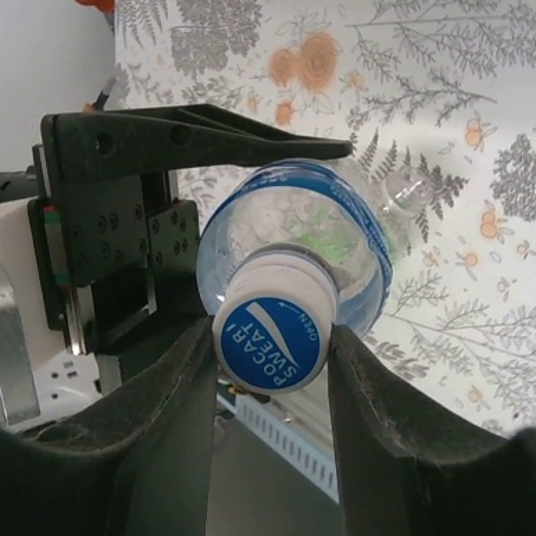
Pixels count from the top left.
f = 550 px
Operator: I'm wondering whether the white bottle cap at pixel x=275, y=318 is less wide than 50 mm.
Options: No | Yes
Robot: Yes
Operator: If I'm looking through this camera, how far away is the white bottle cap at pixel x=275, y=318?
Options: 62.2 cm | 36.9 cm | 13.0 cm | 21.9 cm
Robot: 13.0 cm
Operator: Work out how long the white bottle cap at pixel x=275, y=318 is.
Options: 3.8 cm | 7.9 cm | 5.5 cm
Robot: 3.8 cm
